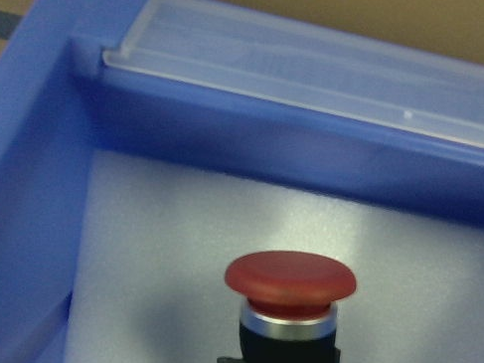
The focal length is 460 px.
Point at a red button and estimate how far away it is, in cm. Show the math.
Position in the image: (287, 284)
Edges: (224, 277), (354, 292)
Size in the image = √((354 - 224)² + (292 - 277)²) = 131 px
Real size ≈ 3.7 cm
Depth = focal length · real size / size in the image = 460 · 3.7 / 131 = 13.0 cm
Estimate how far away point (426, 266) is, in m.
0.175
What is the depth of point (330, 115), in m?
0.125
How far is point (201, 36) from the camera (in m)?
0.128
